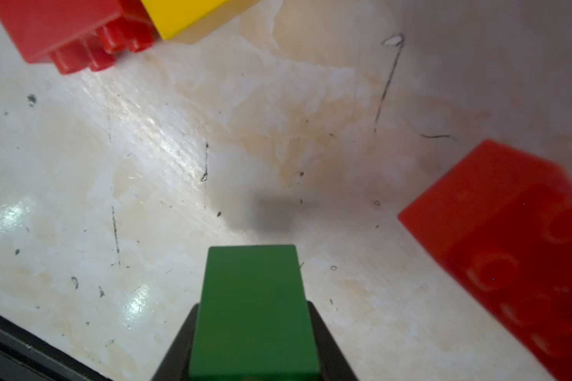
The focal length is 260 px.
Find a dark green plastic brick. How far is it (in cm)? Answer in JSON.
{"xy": [255, 354], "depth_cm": 6.5}
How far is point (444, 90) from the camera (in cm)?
10.5
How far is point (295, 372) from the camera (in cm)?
6.2
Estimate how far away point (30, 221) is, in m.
0.127
